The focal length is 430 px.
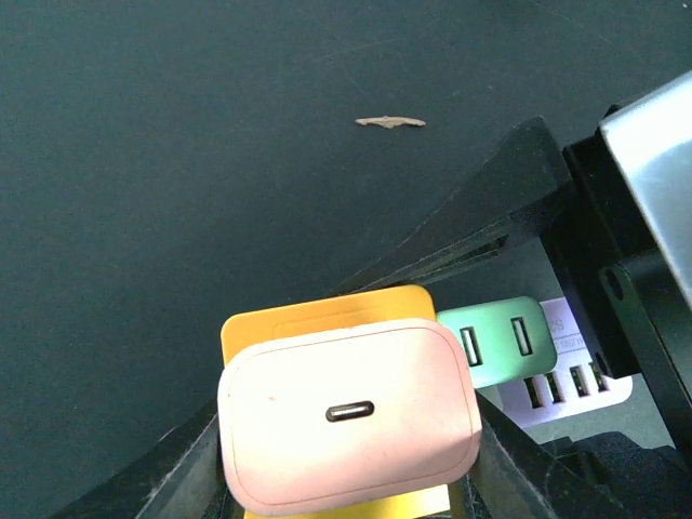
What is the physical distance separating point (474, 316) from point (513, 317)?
12 millimetres

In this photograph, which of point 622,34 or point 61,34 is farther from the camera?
point 622,34

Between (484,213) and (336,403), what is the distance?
0.06 m

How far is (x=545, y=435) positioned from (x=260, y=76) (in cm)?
24.9

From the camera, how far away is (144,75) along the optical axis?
0.25 m

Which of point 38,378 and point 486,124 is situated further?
point 486,124

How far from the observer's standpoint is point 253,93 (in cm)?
24.8

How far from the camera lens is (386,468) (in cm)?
6.8

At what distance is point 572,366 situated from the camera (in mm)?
142

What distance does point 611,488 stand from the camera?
0.09 m

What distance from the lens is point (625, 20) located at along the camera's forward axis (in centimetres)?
29.0

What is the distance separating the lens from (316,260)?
0.722 ft

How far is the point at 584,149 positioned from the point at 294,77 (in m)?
0.20

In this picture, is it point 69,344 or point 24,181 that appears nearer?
point 69,344

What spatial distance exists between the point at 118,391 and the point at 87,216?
0.09 m

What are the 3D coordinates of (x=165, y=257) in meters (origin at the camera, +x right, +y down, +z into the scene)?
(-0.092, -0.002, 0.214)

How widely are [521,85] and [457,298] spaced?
0.486 ft

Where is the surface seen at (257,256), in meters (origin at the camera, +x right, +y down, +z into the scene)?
(-0.046, -0.003, 0.218)

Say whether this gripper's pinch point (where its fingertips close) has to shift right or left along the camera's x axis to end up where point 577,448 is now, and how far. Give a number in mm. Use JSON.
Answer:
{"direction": "right", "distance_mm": 56}

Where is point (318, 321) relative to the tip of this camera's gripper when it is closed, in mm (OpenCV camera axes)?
(-8, -17, 19)

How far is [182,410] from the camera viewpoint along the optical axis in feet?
0.64

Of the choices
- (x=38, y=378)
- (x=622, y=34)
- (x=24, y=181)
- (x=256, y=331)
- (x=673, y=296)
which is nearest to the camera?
(x=673, y=296)

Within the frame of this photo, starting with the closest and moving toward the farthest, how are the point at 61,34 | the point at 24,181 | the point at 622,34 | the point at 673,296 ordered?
the point at 673,296
the point at 24,181
the point at 61,34
the point at 622,34

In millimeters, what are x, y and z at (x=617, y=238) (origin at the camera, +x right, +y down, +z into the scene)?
(60, -5, 92)

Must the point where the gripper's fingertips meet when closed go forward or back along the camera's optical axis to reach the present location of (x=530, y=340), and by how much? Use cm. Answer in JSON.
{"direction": "forward", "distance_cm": 3.0}

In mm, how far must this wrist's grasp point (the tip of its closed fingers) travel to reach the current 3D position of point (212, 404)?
30

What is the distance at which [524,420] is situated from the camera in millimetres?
142
